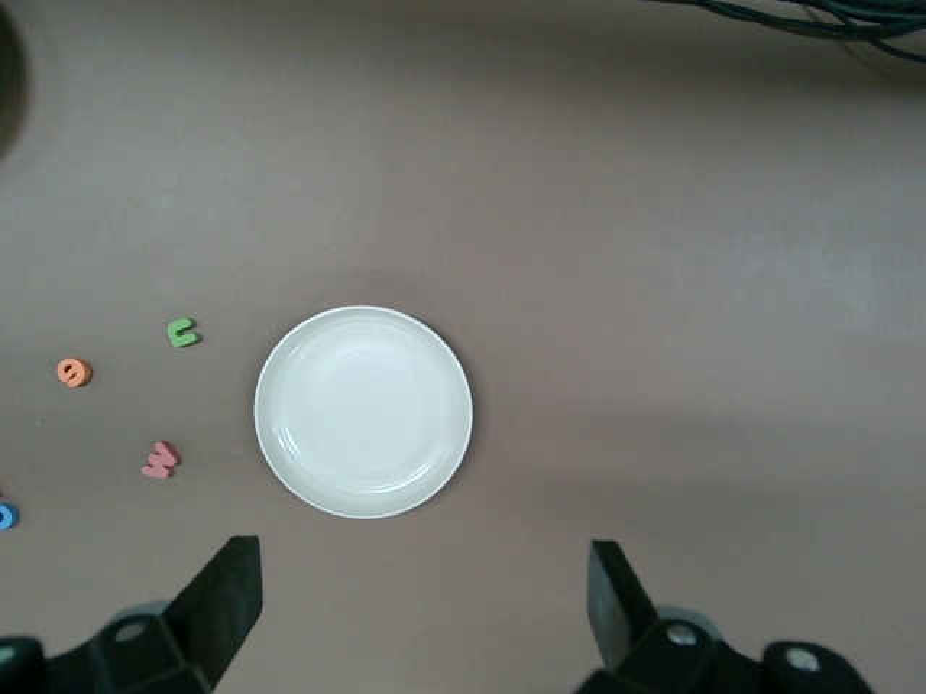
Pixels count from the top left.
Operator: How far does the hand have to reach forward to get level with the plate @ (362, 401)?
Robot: 36.5 centimetres
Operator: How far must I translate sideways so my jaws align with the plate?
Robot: 8.4 centimetres left
